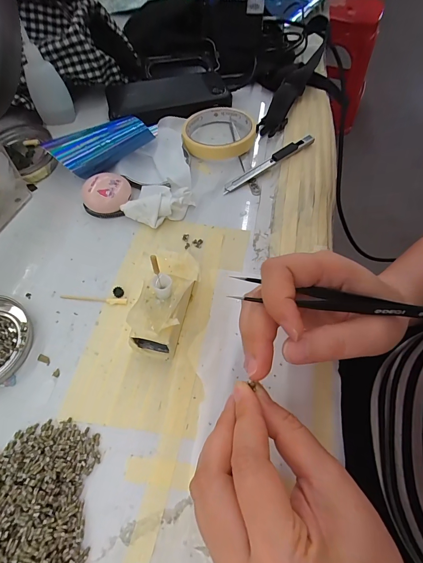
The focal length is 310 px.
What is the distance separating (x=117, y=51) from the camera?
413mm

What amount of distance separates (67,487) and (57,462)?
0.017m

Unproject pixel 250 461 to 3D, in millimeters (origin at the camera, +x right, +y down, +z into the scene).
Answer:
(17, 80, 136)

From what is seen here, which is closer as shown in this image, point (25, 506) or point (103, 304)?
point (25, 506)

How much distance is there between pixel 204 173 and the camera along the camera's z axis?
0.356m

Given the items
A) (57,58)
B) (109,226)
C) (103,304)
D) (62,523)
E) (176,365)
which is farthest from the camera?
(57,58)

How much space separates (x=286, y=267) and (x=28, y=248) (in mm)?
252

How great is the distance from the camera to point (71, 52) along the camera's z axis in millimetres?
365

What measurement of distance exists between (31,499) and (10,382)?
0.084 meters

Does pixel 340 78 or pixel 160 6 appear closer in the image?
pixel 160 6

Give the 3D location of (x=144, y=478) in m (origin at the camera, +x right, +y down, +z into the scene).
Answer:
(-0.044, 0.131, 0.203)

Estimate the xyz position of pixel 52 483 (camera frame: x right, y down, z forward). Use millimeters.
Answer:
(-100, 127, 193)

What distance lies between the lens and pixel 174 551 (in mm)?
185

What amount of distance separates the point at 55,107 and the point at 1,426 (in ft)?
1.202

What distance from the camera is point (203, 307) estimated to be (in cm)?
26.6

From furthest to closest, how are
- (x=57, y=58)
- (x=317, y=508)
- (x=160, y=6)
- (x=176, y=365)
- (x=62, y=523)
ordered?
(x=160, y=6) > (x=57, y=58) > (x=176, y=365) > (x=62, y=523) > (x=317, y=508)

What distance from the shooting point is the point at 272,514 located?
0.124 m

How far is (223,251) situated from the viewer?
29.8 centimetres

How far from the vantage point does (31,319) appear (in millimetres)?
258

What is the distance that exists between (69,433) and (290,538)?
0.160 m

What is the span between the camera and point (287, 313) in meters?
0.164

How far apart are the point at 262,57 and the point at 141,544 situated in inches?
22.39
